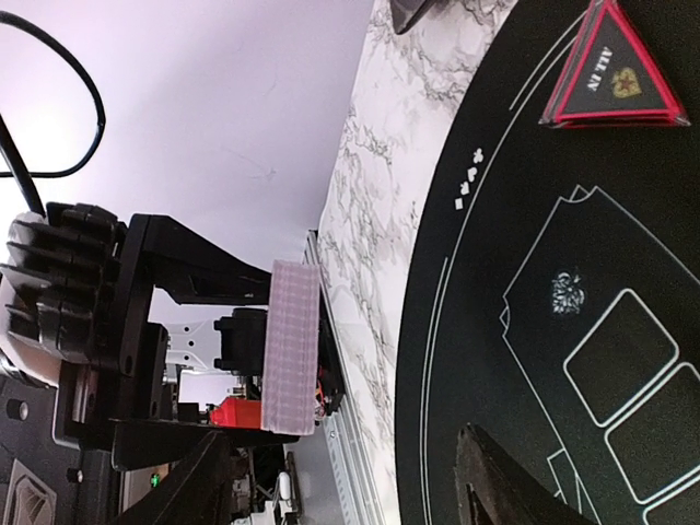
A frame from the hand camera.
- What's the depth to point column 329, row 411?
- Approx. 45.2 centimeters
- What's the depth to point column 286, row 62?
- Approx. 46.8 centimeters
- What's the depth to point column 594, row 465?
- Approx. 10.8 centimeters
- What's the depth to point column 80, row 276?
- Approx. 6.8 centimeters
- What's the depth to point column 538, row 231?
- Approx. 15.6 centimeters
- What's the depth to point column 139, row 295?
- Approx. 14.7 centimeters
- Can you tell how far point column 620, row 176 is from the camera?
- Approx. 11.1 centimeters
- Give me the direct distance from point column 594, row 465 to point column 329, row 411.
- Approx. 37.9 centimeters
